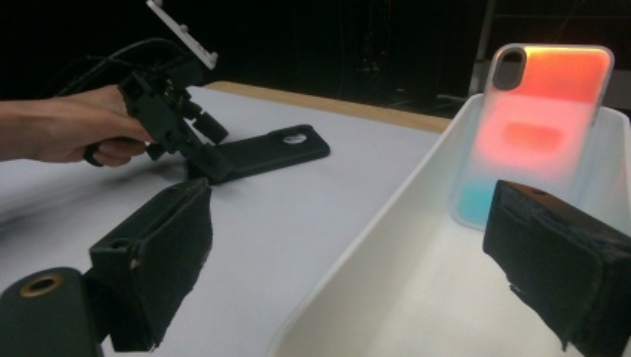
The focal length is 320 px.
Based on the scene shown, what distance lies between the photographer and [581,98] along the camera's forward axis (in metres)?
0.228

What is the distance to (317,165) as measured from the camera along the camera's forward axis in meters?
0.370

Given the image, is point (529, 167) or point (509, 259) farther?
point (529, 167)

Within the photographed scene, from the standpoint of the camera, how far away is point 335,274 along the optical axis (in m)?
0.122

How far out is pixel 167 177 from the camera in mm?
369

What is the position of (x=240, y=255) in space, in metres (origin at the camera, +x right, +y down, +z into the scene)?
(-0.060, 0.063, 0.264)

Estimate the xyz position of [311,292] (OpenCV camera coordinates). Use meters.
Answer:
(-0.001, 0.040, 0.114)

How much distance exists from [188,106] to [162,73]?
5.5 cm

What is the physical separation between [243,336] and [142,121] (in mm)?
215

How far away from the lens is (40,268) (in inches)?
10.47

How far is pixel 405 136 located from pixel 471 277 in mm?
225

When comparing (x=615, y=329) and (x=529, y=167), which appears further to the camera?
(x=529, y=167)

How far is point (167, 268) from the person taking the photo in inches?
2.80

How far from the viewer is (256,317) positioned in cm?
21.7

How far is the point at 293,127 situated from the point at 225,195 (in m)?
0.146

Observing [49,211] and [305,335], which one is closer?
[305,335]

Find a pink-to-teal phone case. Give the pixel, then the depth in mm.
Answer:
(536, 127), 242 mm

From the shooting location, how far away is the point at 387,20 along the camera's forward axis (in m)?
1.815
